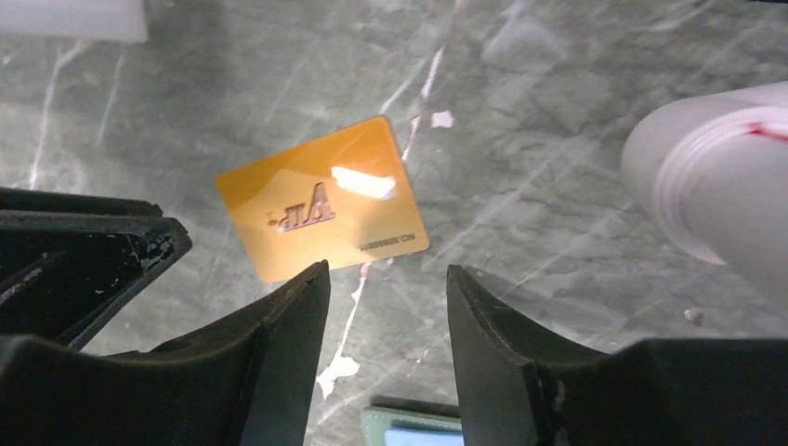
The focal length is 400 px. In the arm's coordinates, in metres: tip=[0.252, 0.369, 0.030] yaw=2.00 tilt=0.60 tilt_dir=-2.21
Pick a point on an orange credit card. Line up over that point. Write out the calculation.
Orange credit card: pixel (321, 202)
Going straight down, the gripper lands at: (400, 253)
Error right in the image ≈ -0.034 m
Error up in the image ≈ 0.019 m
Image right, in the arm's axes = (cos(yaw), sin(yaw)) = (cos(2.00), sin(2.00)) = (-0.416, 0.909)
Image up, in the arm's axes = (-sin(yaw), cos(yaw)) = (-0.909, -0.416)
Move = error right * image right + error up * image up = -0.034 * (-0.416, 0.909) + 0.019 * (-0.909, -0.416) = (-0.003, -0.039) m
Goal = tip + move = (0.252, 0.369) + (-0.003, -0.039) = (0.249, 0.330) m
Distance to move = sqrt((-0.003)^2 + (-0.039)^2) = 0.039 m
Lined up already (within 0.02 m)? 0.039 >= 0.02, so no
